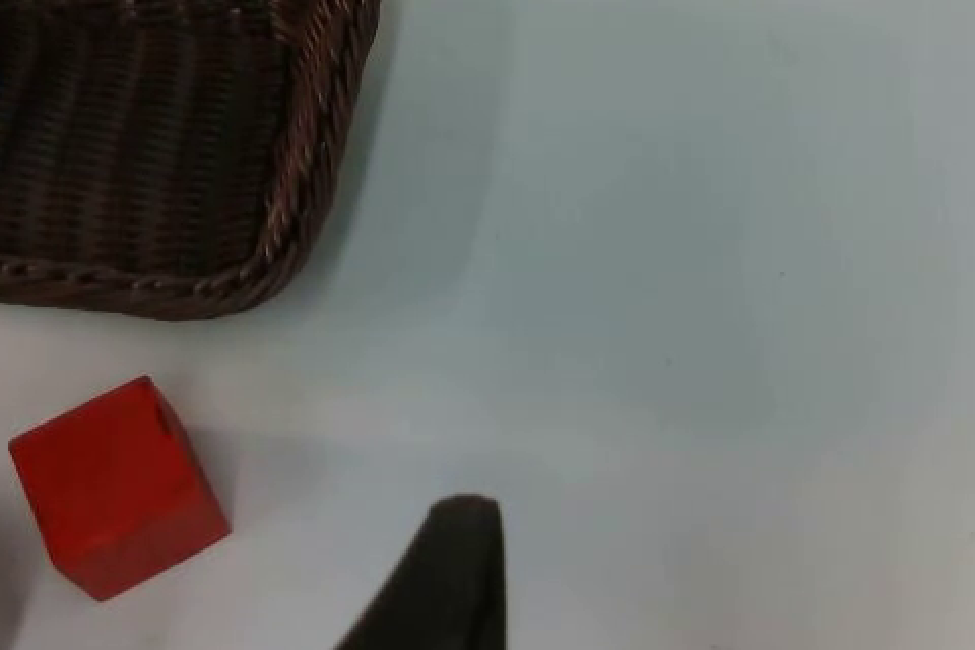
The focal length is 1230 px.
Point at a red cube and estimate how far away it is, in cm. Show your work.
Position in the image: (120, 484)
Edges: (75, 410), (156, 573)
Size in the image = √((156 - 75)² + (573 - 410)²) = 182 px
Real size ≈ 6.4 cm
Depth = focal length × real size / size in the image = 1230 × 6.4 / 182 = 43.3 cm
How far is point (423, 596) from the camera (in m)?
0.093
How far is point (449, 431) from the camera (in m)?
0.466
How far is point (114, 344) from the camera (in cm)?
48.4
